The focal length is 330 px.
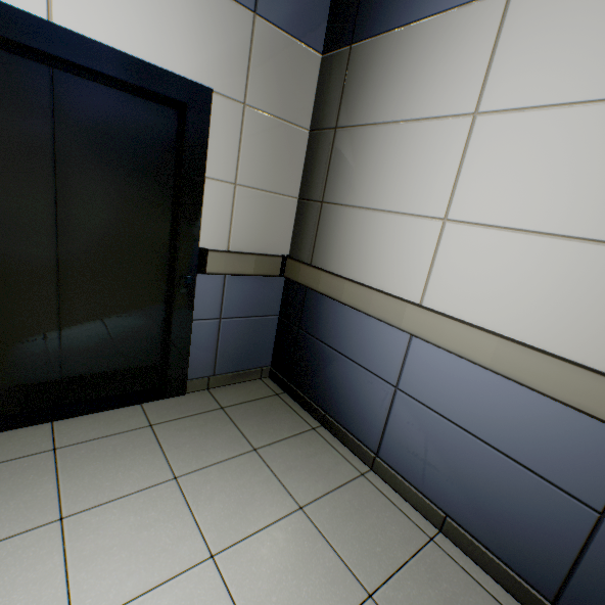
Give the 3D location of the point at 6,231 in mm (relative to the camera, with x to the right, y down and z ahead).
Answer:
(-1554, -372, 1777)

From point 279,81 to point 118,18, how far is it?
38.1 inches

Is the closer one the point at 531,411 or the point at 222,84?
the point at 531,411

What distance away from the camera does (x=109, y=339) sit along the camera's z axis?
2.25 m

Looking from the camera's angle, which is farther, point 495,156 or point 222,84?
point 222,84

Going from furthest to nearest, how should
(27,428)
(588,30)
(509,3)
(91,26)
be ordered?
(27,428), (91,26), (509,3), (588,30)

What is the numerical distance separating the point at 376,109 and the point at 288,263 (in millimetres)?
1230

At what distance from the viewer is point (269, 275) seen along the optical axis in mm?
2666

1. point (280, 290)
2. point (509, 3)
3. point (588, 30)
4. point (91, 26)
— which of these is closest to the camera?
point (588, 30)

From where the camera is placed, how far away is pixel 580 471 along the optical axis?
127 cm

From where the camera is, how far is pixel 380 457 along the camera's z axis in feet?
6.76

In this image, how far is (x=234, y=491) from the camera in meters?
1.78

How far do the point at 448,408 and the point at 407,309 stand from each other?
570 millimetres

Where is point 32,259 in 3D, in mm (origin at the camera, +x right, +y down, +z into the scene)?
(-1502, -240, 1873)

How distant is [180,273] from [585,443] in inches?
91.3

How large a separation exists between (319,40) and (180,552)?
10.4 feet

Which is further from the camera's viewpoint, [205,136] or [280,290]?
[280,290]

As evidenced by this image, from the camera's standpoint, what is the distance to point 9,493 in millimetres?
1567

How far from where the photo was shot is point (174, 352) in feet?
7.87

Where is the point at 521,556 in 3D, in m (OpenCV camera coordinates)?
(1.01, 1.16, 1.44)

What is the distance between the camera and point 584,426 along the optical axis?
126 cm

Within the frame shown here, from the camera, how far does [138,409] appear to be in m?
2.31

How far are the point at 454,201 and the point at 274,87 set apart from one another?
1.49m
